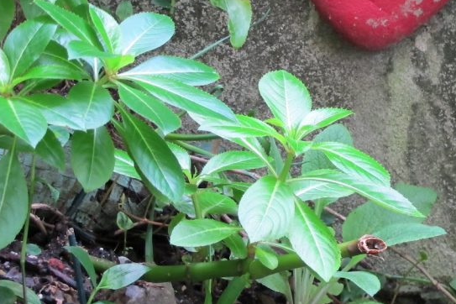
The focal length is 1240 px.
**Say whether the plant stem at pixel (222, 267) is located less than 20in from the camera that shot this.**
No.

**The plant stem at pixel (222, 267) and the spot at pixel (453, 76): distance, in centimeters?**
Around 33.5cm, point to point.

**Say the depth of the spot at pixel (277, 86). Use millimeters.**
Approximately 799mm.

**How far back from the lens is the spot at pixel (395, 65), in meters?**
Approximately 1.095m.

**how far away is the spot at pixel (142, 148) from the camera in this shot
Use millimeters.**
Depth: 760mm.

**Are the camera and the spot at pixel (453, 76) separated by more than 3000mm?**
No.

